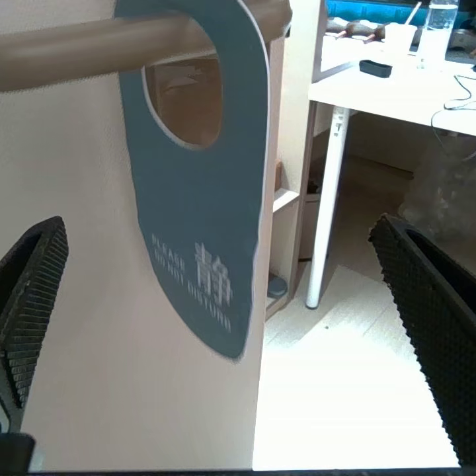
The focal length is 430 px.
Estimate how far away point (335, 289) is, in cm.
150.6
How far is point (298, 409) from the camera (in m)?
1.155
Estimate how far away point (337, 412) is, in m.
1.146
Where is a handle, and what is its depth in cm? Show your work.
Location: (45, 55)
Endpoints: (61, 26), (67, 81)
Size in pixels = sqrt((67 - 61)**2 + (81 - 26)**2) = 55 px
Physical size ~ 1.7 cm
Distance from the camera = focal length * physical size / size in pixels = 430 * 1.7 / 55 = 13.3 cm
